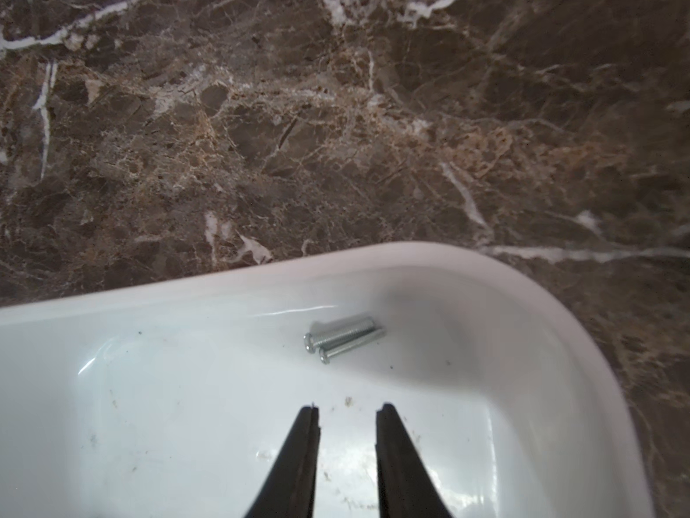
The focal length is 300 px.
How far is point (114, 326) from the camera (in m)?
0.167
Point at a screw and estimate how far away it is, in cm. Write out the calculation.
Location: (326, 352)
Edges: (320, 357), (380, 328)
Size in pixels = √((380 - 320)² + (357 - 328)²) = 67 px
True size ≈ 3.2 cm
Depth = focal length × true size / size in pixels = 300 × 3.2 / 67 = 14.3 cm
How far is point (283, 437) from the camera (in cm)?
14.6
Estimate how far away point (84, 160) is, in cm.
18.2
